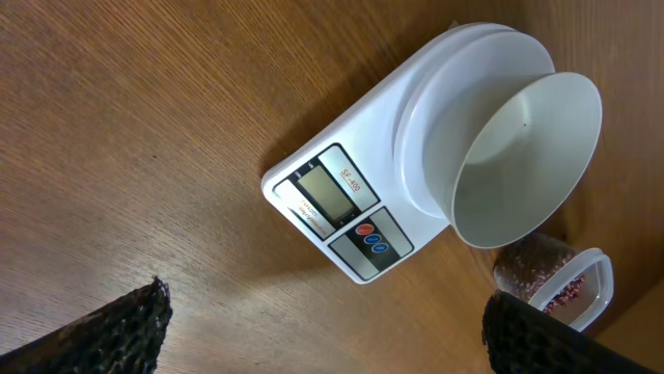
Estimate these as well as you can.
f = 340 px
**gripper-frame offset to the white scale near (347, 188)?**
Right 0.4 in, down 1.4 in, forward 5.9 in

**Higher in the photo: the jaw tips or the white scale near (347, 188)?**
The white scale near (347, 188)

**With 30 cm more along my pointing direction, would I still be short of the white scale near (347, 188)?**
No

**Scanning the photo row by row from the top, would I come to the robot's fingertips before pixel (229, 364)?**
Yes

